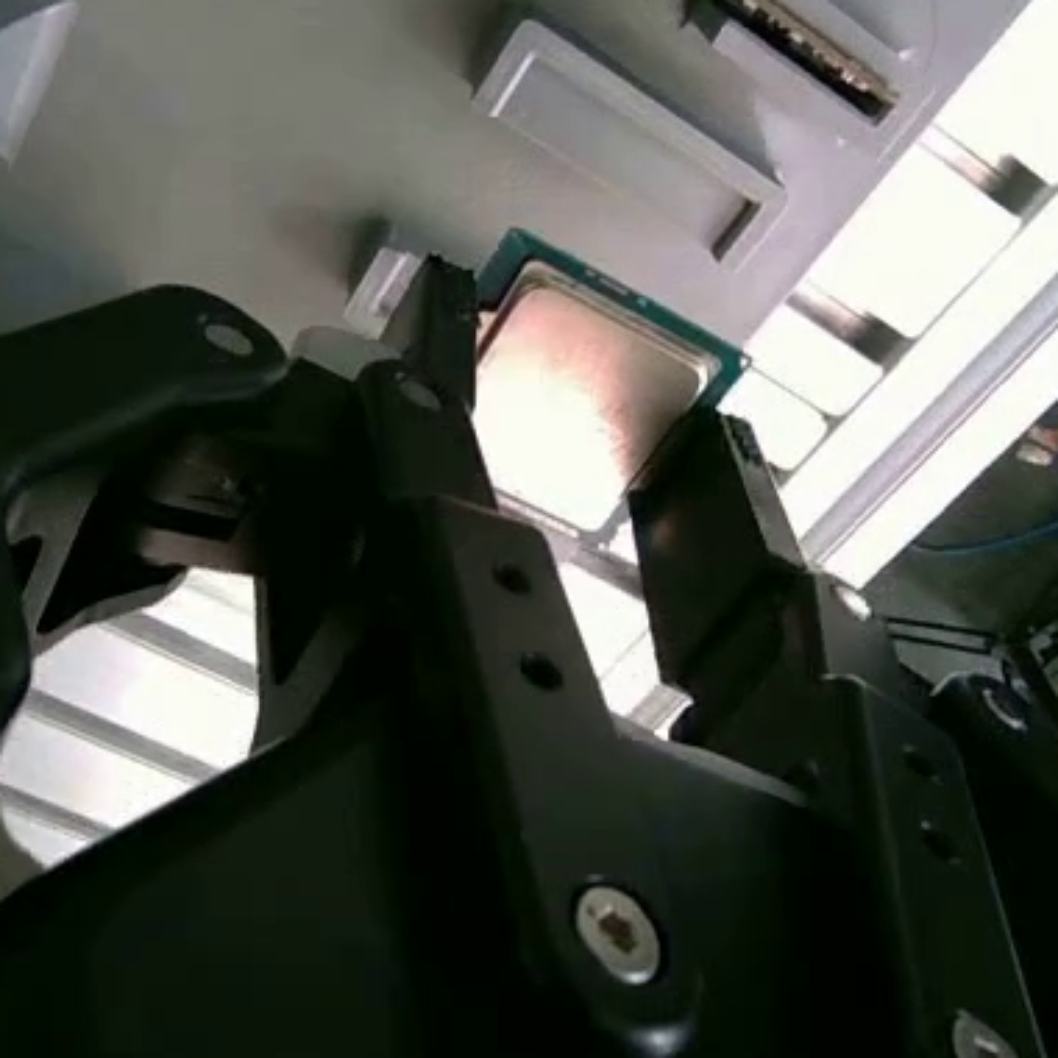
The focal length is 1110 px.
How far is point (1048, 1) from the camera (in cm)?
19.6
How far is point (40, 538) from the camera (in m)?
0.090
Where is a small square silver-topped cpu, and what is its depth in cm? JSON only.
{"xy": [588, 382], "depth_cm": 14.9}
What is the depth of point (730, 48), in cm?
17.3
